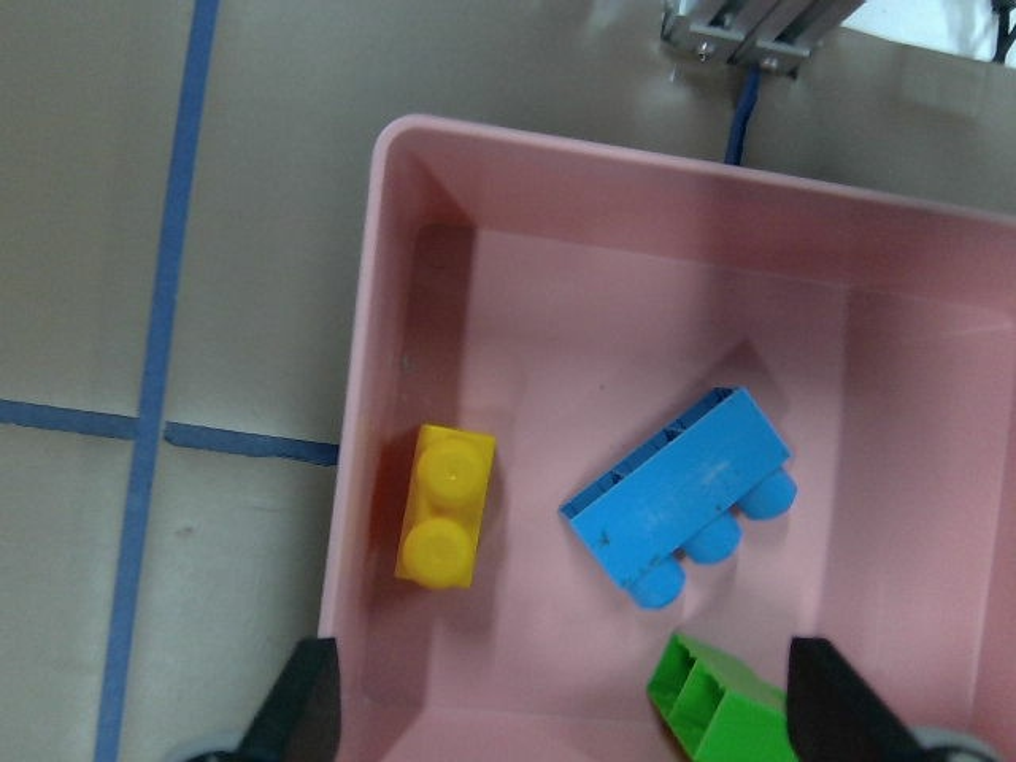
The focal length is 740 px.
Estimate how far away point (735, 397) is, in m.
0.315
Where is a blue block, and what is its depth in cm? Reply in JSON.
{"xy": [664, 500], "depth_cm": 31.1}
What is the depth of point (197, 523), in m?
0.328
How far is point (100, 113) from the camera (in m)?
0.323
